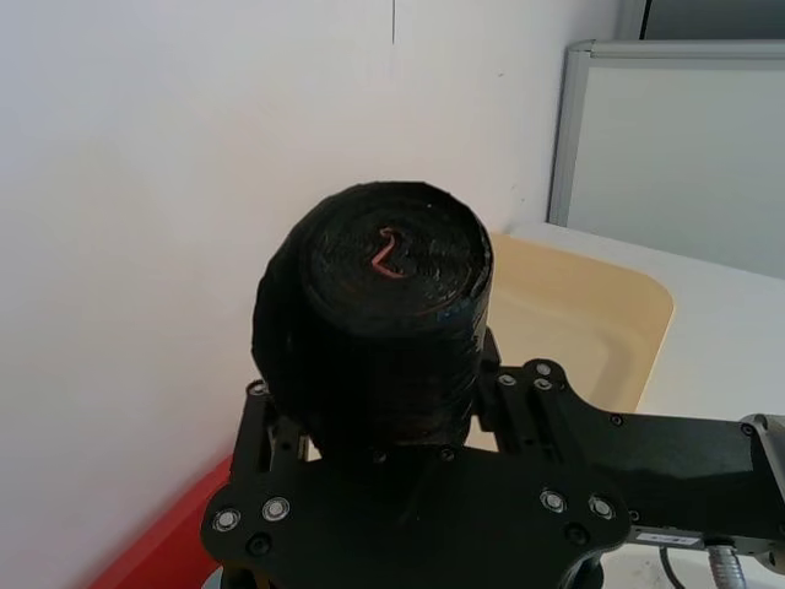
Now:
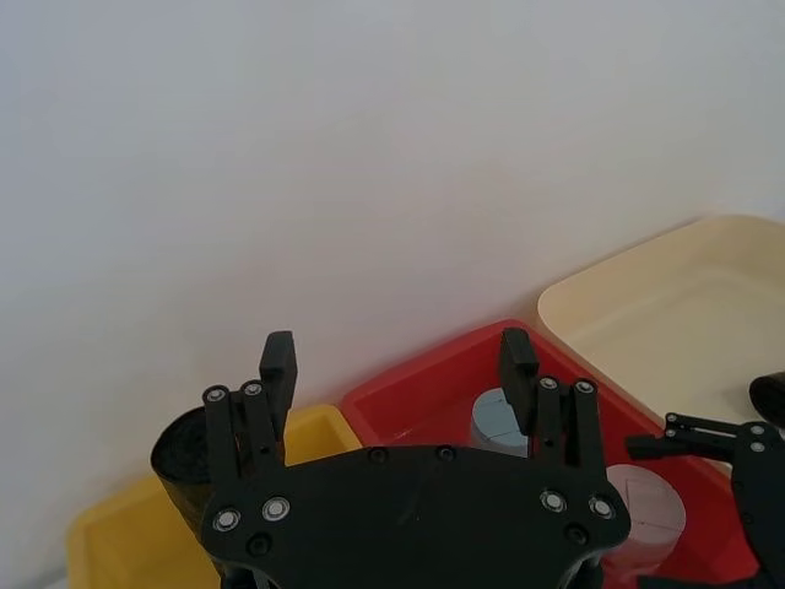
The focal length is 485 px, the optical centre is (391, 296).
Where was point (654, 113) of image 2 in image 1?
[341, 172]
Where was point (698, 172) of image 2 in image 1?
hidden
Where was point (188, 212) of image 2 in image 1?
out of view
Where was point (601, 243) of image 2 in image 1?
hidden
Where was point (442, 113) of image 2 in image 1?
[20, 266]
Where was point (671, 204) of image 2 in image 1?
hidden
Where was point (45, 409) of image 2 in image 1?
out of view
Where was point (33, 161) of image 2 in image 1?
out of view
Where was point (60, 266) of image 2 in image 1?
out of view
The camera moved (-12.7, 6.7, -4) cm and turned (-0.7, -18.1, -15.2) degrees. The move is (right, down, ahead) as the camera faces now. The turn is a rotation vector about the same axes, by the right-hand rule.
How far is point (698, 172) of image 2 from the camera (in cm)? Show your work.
In image 1: hidden, so can't triangulate
Depth by eye ≈ 53.2 cm
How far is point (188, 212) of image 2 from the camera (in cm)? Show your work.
In image 1: out of view, so can't triangulate
Depth by eye ≈ 26.6 cm
